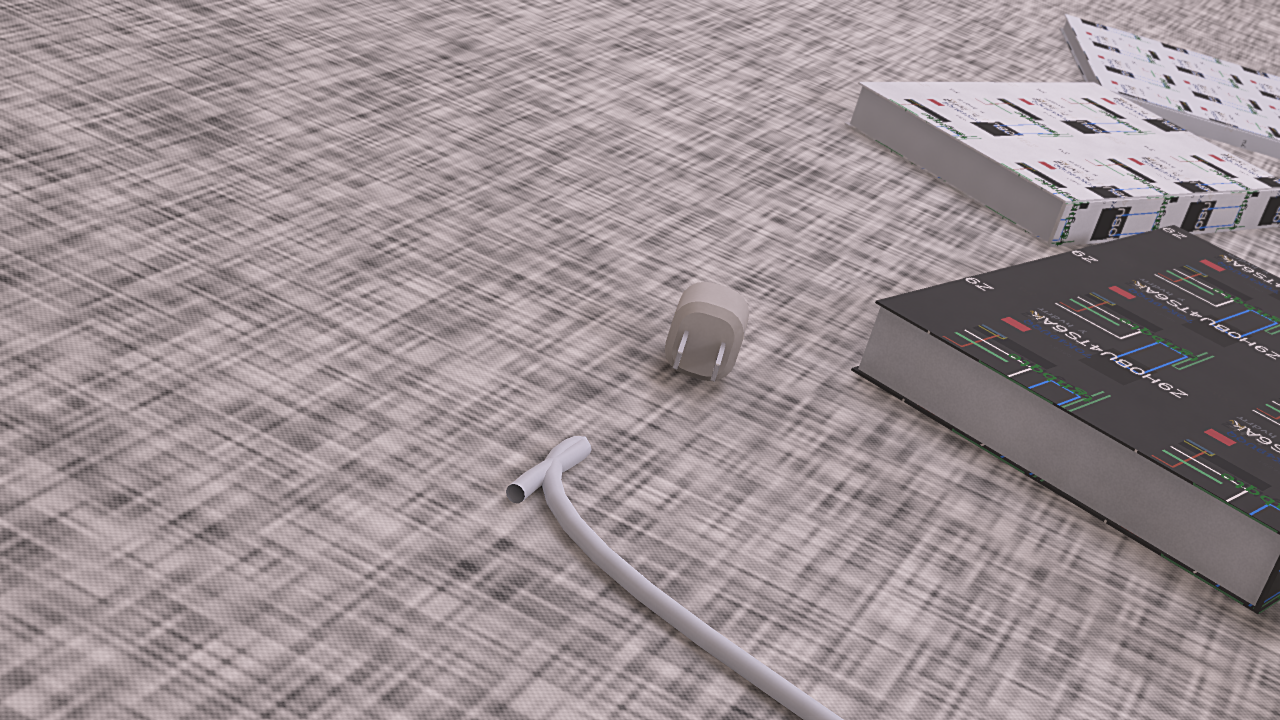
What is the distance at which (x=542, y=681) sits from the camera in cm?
48.3

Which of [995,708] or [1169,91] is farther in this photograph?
[1169,91]

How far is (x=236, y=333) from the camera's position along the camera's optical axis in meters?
0.601

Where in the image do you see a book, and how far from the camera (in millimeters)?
[1066, 159], 939 millimeters

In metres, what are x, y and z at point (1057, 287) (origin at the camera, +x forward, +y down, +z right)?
(0.756, -0.028, 0.158)

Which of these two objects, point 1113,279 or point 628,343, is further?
point 1113,279

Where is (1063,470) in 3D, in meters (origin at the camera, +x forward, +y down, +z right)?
(0.658, 0.037, 0.140)

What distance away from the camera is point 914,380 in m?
0.690

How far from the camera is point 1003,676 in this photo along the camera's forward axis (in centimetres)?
54.5

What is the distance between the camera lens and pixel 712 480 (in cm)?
60.1

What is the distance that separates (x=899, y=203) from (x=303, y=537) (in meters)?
0.440

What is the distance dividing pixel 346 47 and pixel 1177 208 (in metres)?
0.395

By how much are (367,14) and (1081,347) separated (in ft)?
1.265

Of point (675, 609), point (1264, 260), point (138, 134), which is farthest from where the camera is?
point (1264, 260)

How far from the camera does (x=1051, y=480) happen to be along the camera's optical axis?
0.662 m

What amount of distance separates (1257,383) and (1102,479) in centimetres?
10.8

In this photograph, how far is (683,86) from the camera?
3.128 feet

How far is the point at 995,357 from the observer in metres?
0.675
